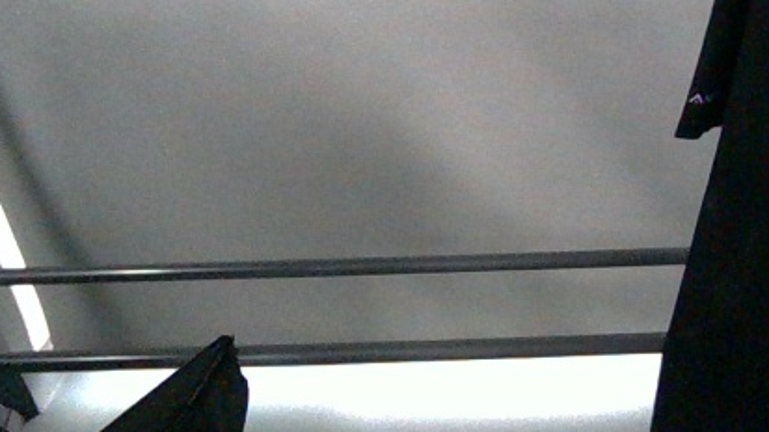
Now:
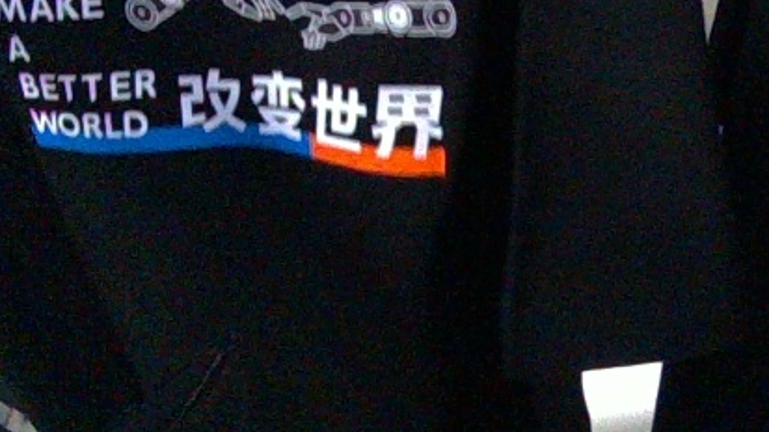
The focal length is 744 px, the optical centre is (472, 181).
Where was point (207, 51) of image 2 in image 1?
moved
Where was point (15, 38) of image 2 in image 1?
moved
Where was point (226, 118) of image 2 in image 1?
moved
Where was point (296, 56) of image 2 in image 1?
moved
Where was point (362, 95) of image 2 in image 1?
moved
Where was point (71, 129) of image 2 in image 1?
moved
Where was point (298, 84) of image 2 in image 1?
moved
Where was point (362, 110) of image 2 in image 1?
moved
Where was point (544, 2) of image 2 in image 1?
moved
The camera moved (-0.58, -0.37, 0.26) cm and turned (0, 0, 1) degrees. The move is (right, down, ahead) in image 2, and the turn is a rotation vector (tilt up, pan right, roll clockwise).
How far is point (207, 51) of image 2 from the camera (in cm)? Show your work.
In image 1: it moved, so can't triangulate
Estimated depth ~ 32.3 cm
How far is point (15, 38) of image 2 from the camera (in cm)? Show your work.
In image 1: it moved, so can't triangulate
Estimated depth ~ 32.8 cm
